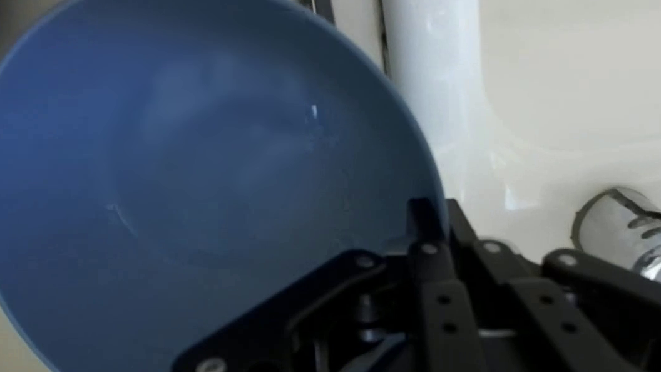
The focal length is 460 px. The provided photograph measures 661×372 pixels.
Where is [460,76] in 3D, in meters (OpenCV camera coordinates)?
(0.062, -0.052, 0.215)

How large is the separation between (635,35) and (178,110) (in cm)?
21.4

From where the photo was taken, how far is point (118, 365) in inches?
7.47

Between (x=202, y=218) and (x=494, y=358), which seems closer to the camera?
(x=494, y=358)

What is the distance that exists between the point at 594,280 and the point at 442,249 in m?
0.038

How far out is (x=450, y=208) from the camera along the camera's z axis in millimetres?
157

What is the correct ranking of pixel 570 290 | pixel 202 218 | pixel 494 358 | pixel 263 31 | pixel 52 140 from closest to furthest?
pixel 494 358
pixel 570 290
pixel 263 31
pixel 52 140
pixel 202 218

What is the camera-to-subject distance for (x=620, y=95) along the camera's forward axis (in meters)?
0.221

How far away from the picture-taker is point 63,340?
0.606 feet

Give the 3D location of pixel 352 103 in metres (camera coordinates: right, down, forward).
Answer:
(0.008, -0.032, 0.175)

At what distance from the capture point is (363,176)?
0.627 ft

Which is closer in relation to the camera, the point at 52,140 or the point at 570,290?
the point at 570,290

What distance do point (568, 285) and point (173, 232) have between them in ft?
0.555

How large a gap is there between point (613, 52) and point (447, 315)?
0.189 meters

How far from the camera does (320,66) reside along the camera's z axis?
0.168 m

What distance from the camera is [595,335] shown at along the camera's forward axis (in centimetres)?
8.5

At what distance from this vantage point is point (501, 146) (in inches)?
9.08

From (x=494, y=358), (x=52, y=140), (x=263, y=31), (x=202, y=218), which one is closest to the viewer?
(x=494, y=358)

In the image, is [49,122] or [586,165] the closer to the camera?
[49,122]

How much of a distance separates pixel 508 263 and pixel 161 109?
0.496 feet

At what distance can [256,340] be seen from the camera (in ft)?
0.305

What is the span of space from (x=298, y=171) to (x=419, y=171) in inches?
2.52

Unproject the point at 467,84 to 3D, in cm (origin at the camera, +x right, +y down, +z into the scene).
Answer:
(6.6, -4.9, 21.7)
